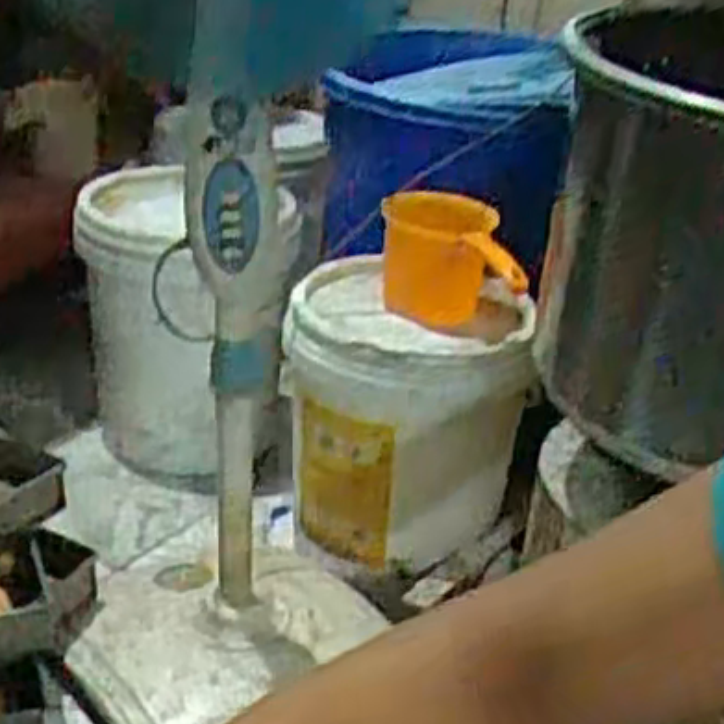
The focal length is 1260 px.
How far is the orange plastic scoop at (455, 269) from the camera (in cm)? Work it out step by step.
Edges: (383, 277), (528, 277)
Real size ≈ 18.2 cm
Size in pixels = 528 - 383 = 145 px
Distance from the camera = focal length · real size / size in pixels = 1260 · 18.2 / 145 = 158.2 cm
